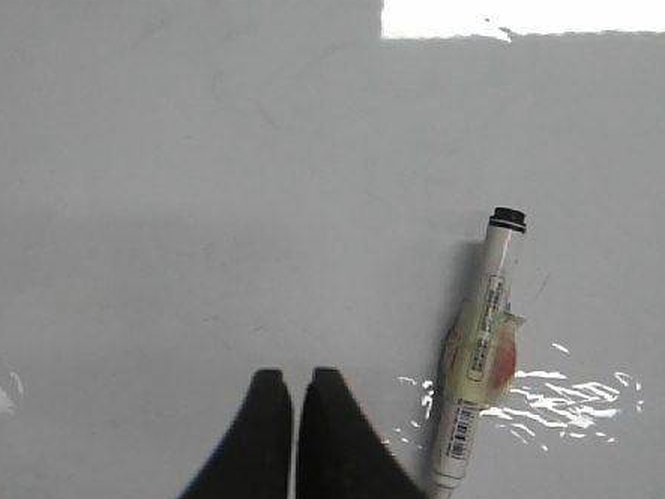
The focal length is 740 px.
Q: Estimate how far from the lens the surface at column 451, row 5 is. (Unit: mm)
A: Maybe 344 mm.
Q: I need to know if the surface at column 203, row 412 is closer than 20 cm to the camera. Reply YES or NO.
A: NO
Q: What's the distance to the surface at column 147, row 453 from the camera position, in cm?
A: Close to 33.1 cm.
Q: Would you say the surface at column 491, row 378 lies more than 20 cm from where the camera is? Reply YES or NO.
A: YES
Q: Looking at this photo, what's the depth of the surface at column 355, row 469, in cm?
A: Depth: 8.6 cm.
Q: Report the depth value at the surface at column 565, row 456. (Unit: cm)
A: I'd say 33.3 cm.
